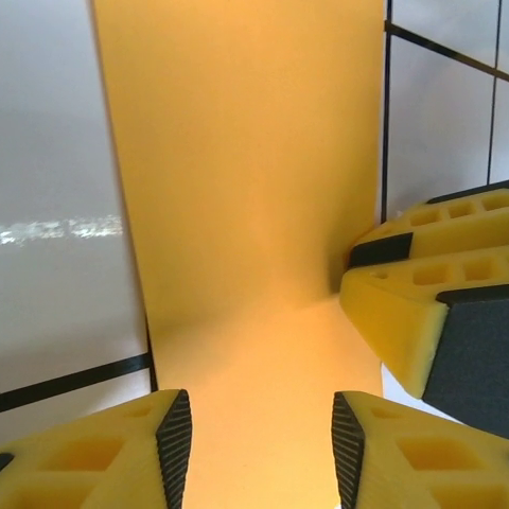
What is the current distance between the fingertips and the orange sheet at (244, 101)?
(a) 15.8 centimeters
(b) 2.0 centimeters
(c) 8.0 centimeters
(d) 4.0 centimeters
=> (c) 8.0 centimeters
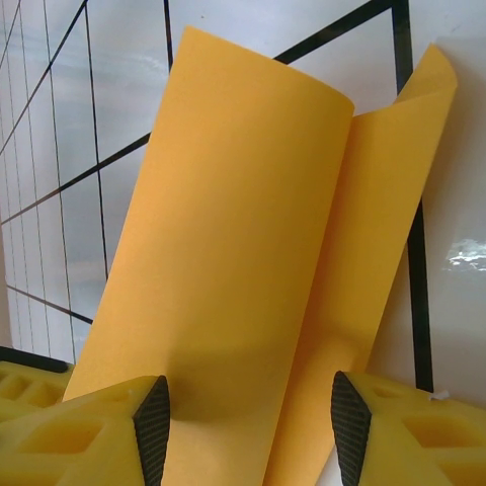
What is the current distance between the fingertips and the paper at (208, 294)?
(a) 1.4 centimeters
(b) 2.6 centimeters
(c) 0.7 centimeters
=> (b) 2.6 centimeters
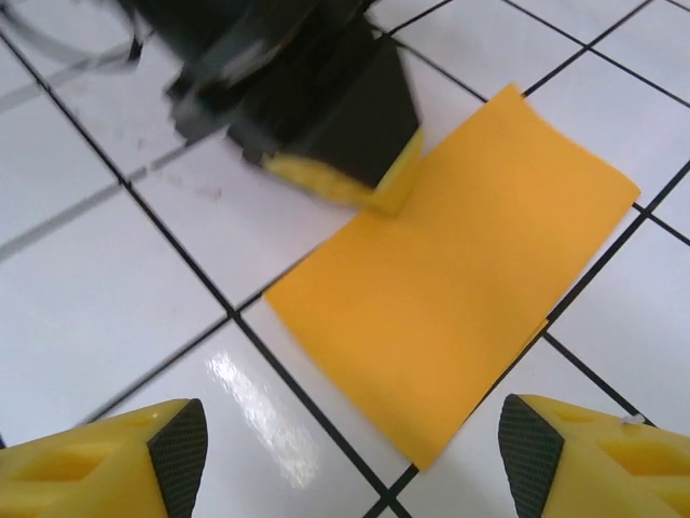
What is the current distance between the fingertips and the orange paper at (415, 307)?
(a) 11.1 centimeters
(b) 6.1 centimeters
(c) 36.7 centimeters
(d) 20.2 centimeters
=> (a) 11.1 centimeters
